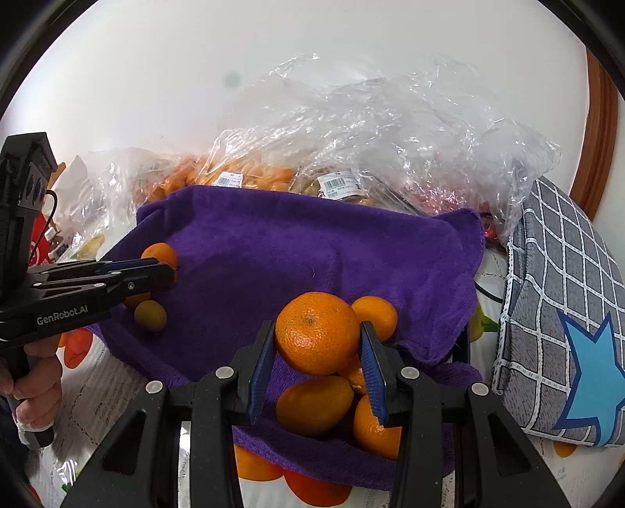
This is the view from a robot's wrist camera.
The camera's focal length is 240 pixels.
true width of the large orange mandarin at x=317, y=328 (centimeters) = 3.8
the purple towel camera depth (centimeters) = 23.1
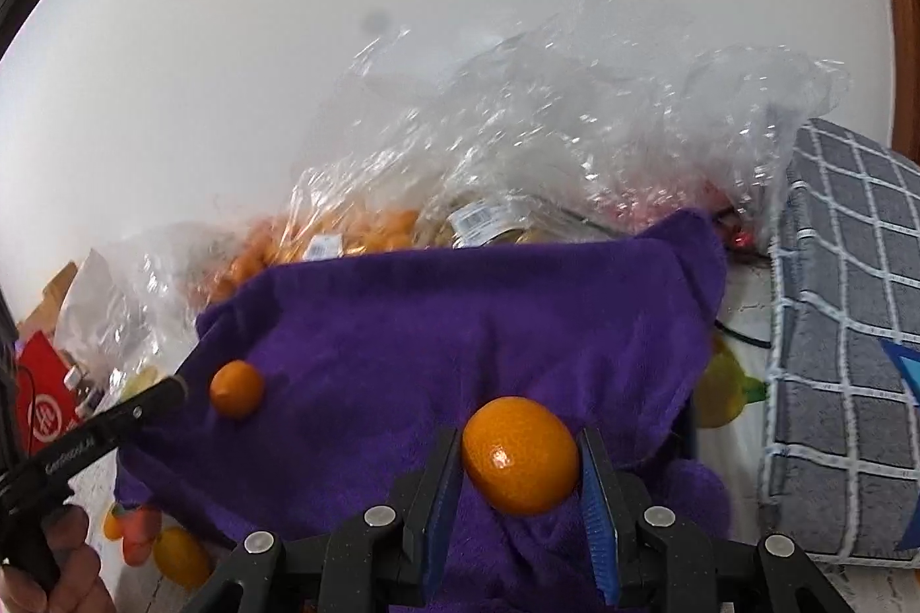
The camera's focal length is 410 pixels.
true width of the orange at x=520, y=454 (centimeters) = 2.9
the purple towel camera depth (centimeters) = 24.9
